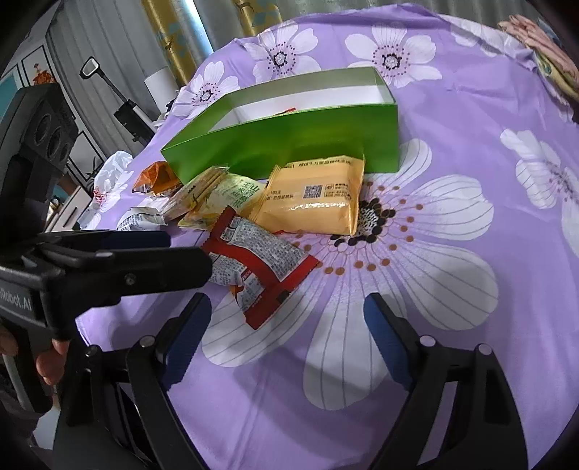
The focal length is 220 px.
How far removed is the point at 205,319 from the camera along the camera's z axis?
10.0cm

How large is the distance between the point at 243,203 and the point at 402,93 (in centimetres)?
34.9

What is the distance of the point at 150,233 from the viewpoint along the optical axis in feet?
0.50

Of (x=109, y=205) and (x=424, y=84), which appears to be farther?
(x=109, y=205)

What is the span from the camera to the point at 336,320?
0.402ft

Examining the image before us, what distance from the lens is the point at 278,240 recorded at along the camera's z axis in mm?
154

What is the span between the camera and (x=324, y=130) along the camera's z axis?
0.17 meters

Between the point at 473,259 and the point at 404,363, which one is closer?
the point at 404,363

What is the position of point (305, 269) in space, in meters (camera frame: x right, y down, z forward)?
(0.010, 0.023, 0.150)

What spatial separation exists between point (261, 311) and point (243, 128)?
0.16 metres

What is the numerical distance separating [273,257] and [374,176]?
0.12 metres

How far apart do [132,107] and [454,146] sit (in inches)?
62.00

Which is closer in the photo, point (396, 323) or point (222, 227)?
point (396, 323)

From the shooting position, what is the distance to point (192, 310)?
0.09m

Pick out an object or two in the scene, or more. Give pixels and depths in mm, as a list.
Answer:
- red packet (259, 266): 138 mm
- orange packet (157, 175): 254 mm
- pale yellow packet (226, 197): 191 mm
- green box (290, 141): 191 mm
- orange-yellow packet (314, 197): 156 mm

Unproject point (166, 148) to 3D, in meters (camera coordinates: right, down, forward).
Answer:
(-0.152, -0.107, 0.226)

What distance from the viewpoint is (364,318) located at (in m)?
0.11

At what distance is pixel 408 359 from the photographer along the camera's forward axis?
0.203 ft
